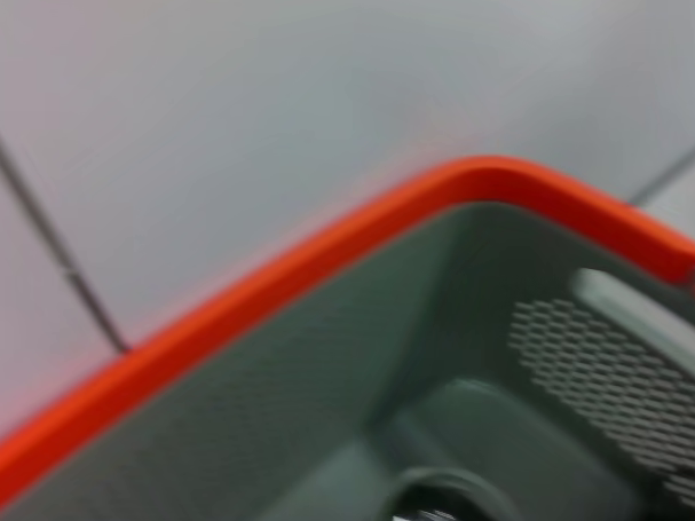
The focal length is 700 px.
### Calculate the distance from the surface at <156, 128> to the surface at <518, 22>. In mm, please. Roughly is fine. Write numbers in words.
One hundred eighty-three millimetres

### How far is the surface at <513, 270> located from the surface at <587, 450>? In mm, please. Roughly is fine. Write numbers in words.
One hundred thirty-eight millimetres

### Can you tell me whether the surface at <513, 270> or the surface at <156, 128> is closer to the camera?
The surface at <156, 128>

### Need depth of the surface at <61, 45> from the camera. In mm, please. Roughly is fine. Write numbers in words.
Two hundred seven millimetres

### Is the surface at <18, 194> nearer than 350 millimetres to the camera or not? Yes or no?
Yes

### If I'm looking through this camera, how far away is the surface at <587, 450>? In mm, please. Roughly is fine. Write numbers in words.
Four hundred forty-one millimetres

### The surface at <242, 89> further away than the surface at <518, 22>? Yes or no?
No

